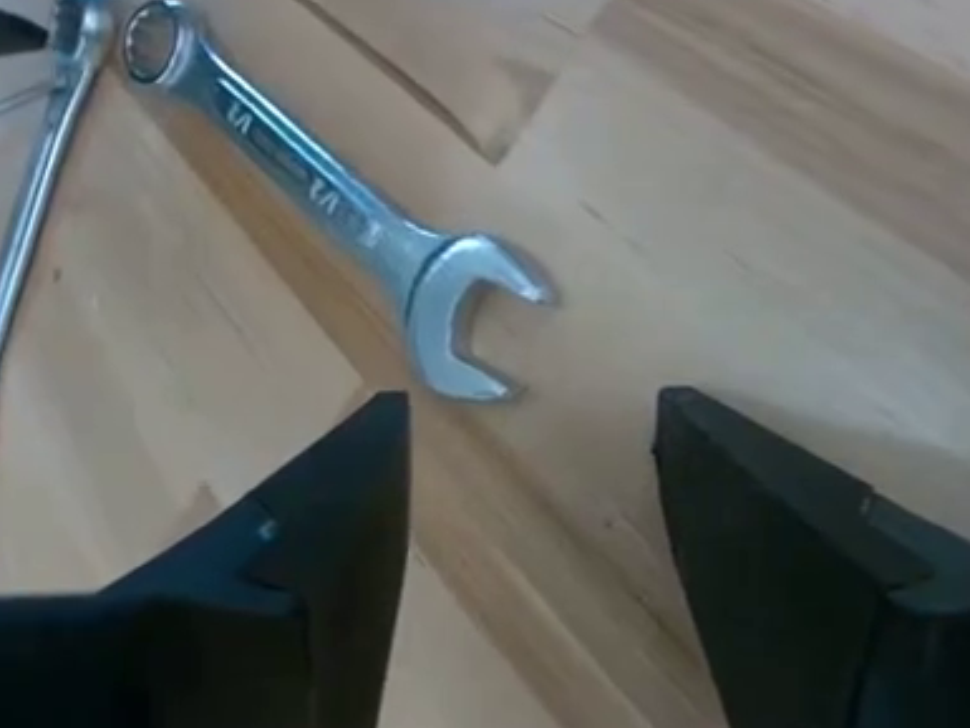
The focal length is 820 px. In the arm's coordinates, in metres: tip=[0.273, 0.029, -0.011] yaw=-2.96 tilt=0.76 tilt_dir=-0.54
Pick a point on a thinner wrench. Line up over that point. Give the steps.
Thinner wrench: at (11, 255)
Going straight down, the gripper lands at: (584, 430)
Offset right in the picture: about -0.154 m
Offset up in the picture: about 0.037 m
Picture right, in the arm's axes = (cos(yaw), sin(yaw)) = (cos(-2.96), sin(-2.96)) = (-0.984, -0.181)
Picture up, in the arm's axes = (-sin(yaw), cos(yaw)) = (0.181, -0.984)
Move = offset right * picture right + offset up * picture up = -0.154 * (-0.984, -0.181) + 0.037 * (0.181, -0.984) = (0.158, -0.009) m
Target = tip + move = (0.273, 0.029) + (0.158, -0.009) = (0.431, 0.020) m
Length of the move = sqrt(0.158^2 + (-0.009)^2) = 0.158 m
Lined up before moving (within 0.02 m)? 0.158 >= 0.02, so no
